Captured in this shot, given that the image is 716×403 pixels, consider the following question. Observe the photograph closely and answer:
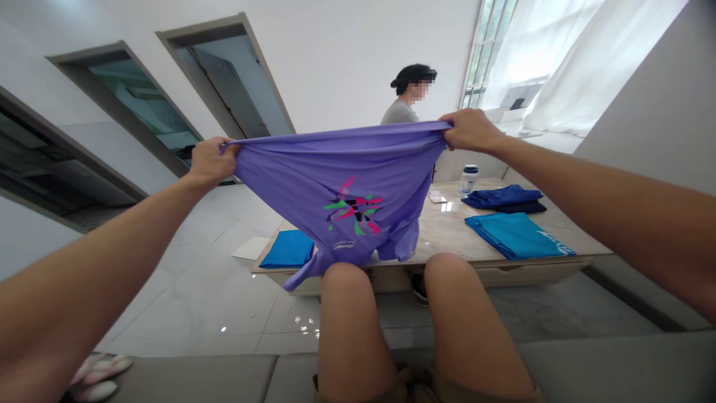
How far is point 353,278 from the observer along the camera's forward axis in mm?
401

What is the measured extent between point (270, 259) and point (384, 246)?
46.2 cm

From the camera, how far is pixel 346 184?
0.430m

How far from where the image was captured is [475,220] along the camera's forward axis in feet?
2.410

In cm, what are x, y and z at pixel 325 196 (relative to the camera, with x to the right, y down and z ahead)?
(-7.5, -2.0, 44.3)

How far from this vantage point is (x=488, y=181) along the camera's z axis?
3.362 feet

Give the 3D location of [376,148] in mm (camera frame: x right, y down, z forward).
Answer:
(44, -146, 356)

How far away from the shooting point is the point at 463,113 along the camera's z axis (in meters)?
0.304

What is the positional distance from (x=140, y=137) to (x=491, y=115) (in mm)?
4451

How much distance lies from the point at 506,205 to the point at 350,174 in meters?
0.795

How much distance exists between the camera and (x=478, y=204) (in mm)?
851

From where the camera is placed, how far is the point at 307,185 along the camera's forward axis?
407 mm

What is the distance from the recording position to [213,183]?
0.301 meters

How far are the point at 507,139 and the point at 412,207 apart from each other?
0.310m

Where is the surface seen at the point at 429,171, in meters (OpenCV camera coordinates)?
(0.180, -0.098, 0.419)

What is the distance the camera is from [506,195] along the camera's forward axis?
0.804m

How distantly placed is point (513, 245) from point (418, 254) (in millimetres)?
309
